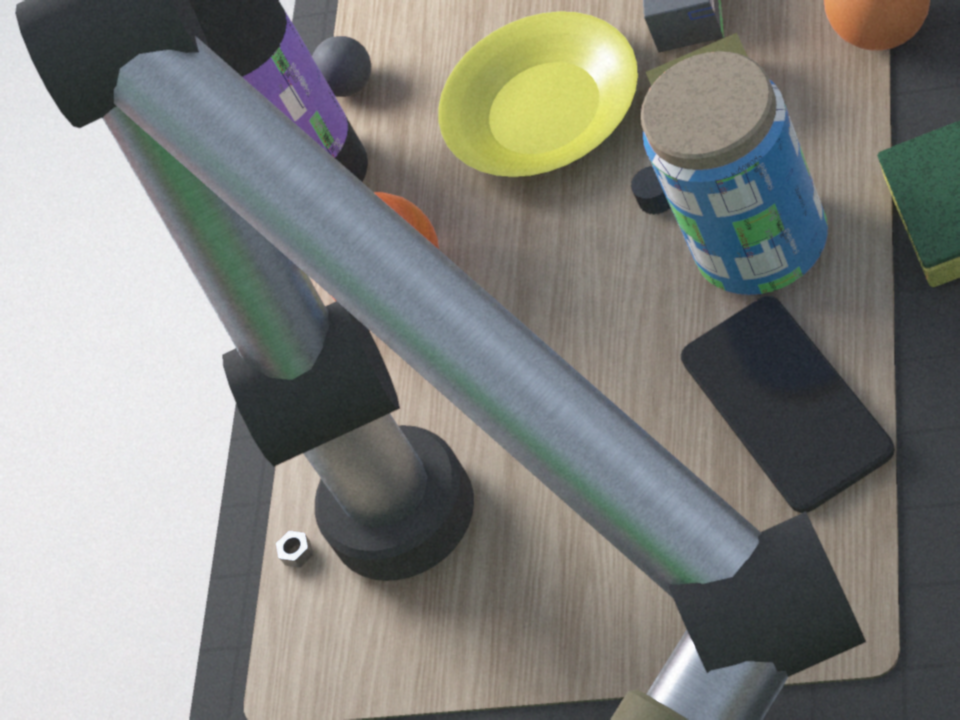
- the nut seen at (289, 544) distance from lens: 1.65m
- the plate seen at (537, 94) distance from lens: 1.79m
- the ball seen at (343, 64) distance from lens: 1.82m
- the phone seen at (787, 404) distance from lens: 1.58m
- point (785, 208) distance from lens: 1.59m
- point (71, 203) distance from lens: 2.91m
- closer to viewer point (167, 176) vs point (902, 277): point (167, 176)
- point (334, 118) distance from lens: 1.76m
